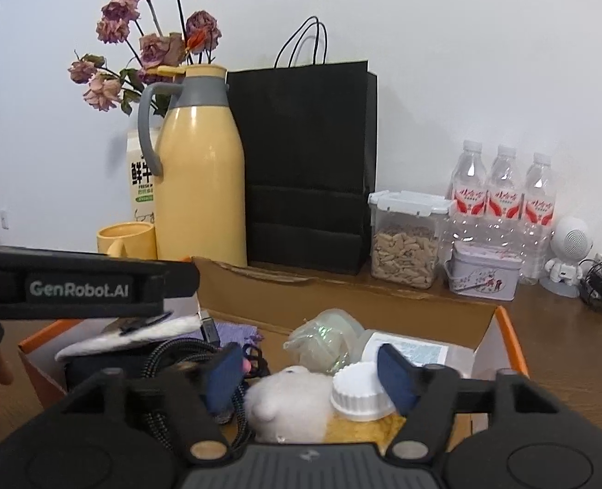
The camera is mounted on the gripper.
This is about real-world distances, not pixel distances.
Length of the straight line joining the spot at (307, 421) and the spot at (88, 134)? Answer: About 98.1 centimeters.
How far off is the spot at (538, 253) from the spot at (36, 334)? Answer: About 65.6 centimeters.
What distance is there between the spot at (266, 13) and the spot at (117, 227)? Answer: About 49.3 centimeters.
For my depth test, please say which of the spot at (88, 134) and the spot at (576, 402) is the farther object. Answer: The spot at (88, 134).
Give me the range from the camera to the spot at (538, 253). Answer: About 47.2 centimeters.
Which would the camera see as farther away: the spot at (307, 421) or the spot at (117, 227)? Answer: The spot at (117, 227).
